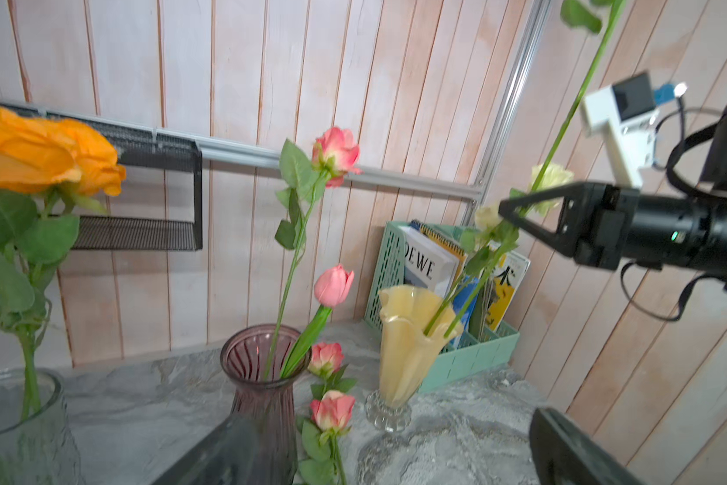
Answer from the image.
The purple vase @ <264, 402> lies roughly 0.283 metres from the fingertips.
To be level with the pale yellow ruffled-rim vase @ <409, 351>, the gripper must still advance 0.277 metres.
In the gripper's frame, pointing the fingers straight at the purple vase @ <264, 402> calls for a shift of 0.139 metres left and 0.191 metres down.
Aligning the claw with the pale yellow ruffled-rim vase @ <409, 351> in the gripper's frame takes 0.027 metres right and 0.240 metres down.
